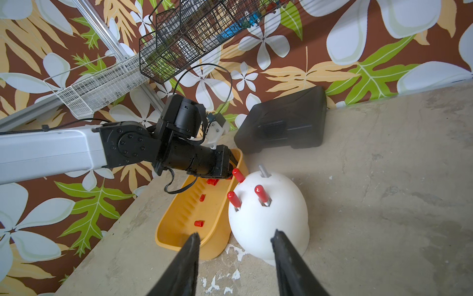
The left-right offset of the protruding screws near (263, 171) with respect to the end effector is four centimetres right.
Ignoring sideways offset, the protruding screws near (263, 171) are ahead of the fingertips along the gripper's axis by thirteen centimetres.
